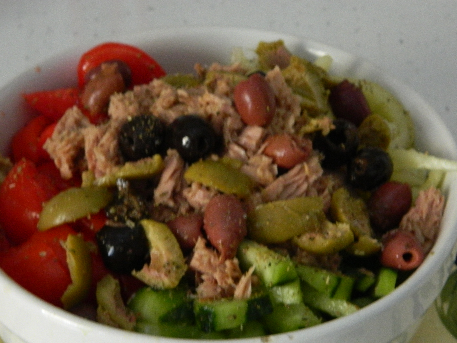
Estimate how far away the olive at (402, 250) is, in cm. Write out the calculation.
Opposite edges: (381, 254), (424, 254)
Physical span ≈ 1.7 cm
Span in pixels = 424 − 381 = 43 px
Focal length ≈ 1160 px
Depth = focal length × physical span ÷ span in pixels = 1160 × 1.7 ÷ 43 = 45.9 cm
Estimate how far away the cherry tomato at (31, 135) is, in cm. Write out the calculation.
Opposite edges: (37, 116), (37, 163)
Physical span ≈ 2.1 cm
Span in pixels = 163 − 116 = 47 px
Depth = focal length × physical span ÷ span in pixels = 1160 × 2.1 ÷ 47 = 51.8 cm
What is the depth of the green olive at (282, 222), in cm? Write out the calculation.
Opposite edges: (248, 228), (325, 215)
Physical span ≈ 3.0 cm
Span in pixels = √((325 − 248)² + (228 − 215)²) = 78 px
Depth = focal length × physical span ÷ span in pixels = 1160 × 3.0 ÷ 78 = 44.6 cm
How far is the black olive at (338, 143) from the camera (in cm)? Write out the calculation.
Opposite edges: (336, 119), (336, 168)
Physical span ≈ 2.1 cm
Span in pixels = 168 − 119 = 49 px
Depth = focal length × physical span ÷ span in pixels = 1160 × 2.1 ÷ 49 = 49.7 cm
